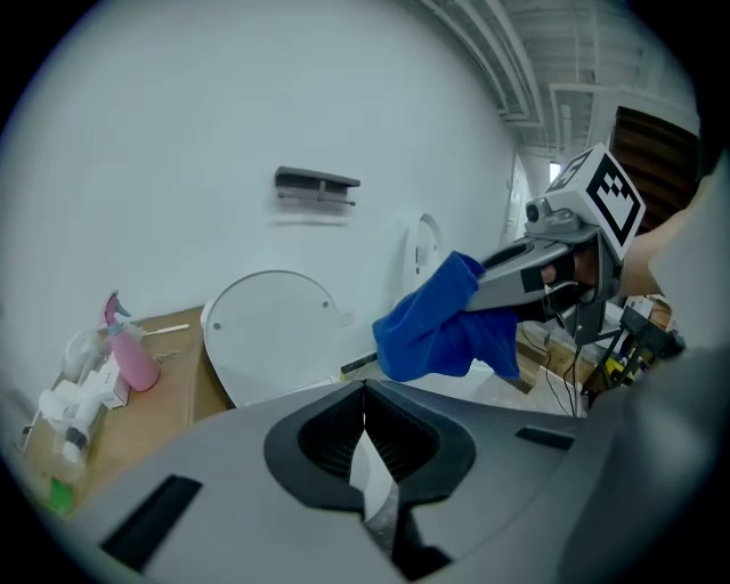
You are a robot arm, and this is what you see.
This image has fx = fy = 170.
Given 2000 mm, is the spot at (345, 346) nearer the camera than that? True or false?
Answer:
True.
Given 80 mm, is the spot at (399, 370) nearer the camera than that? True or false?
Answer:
False.
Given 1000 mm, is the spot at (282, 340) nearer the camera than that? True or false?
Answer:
True.
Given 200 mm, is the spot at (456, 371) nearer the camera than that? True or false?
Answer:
True.
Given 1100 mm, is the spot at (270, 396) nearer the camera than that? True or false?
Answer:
True.
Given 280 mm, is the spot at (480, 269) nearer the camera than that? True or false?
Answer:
True.
